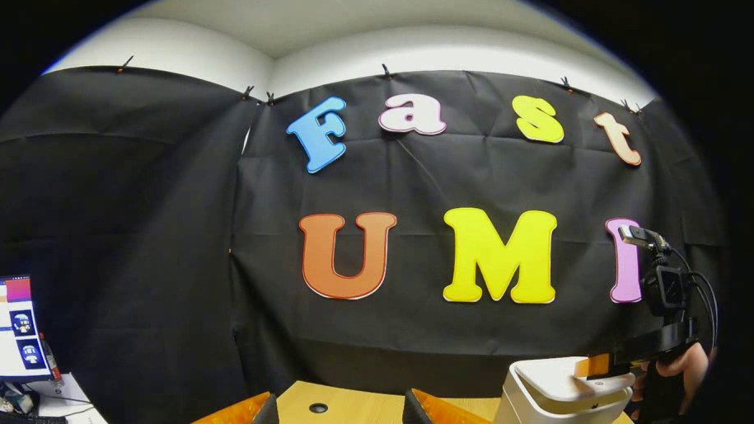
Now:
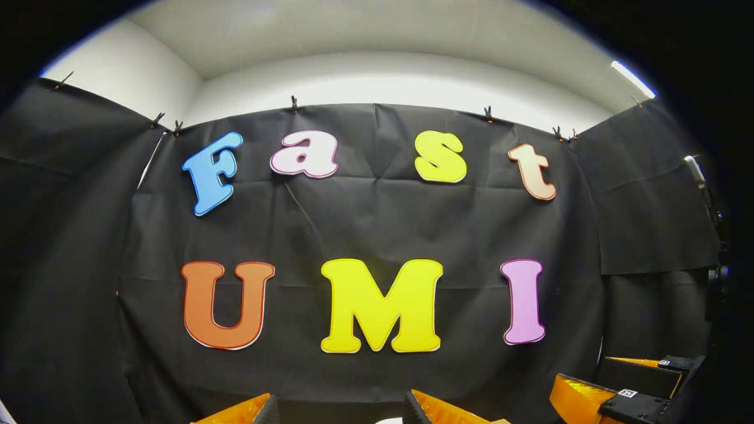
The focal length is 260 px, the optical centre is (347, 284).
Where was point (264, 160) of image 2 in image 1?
[372, 120]
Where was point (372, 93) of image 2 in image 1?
[454, 62]
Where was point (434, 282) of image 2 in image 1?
[550, 233]
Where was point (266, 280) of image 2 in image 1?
[388, 229]
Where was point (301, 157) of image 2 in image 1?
[408, 117]
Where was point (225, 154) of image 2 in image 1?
[330, 117]
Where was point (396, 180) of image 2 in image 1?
[503, 138]
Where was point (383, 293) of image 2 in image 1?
[504, 241]
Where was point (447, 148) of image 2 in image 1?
[541, 112]
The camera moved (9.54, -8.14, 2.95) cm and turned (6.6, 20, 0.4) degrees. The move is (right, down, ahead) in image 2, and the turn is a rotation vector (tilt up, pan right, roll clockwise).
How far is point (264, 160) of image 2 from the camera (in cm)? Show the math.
Same point in image 1: (372, 120)
Lens distortion: too large to triangulate
Estimated depth ≈ 79.8 cm
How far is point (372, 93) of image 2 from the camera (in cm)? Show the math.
Same point in image 1: (454, 62)
Lens distortion: too large to triangulate
Estimated depth ≈ 85.3 cm
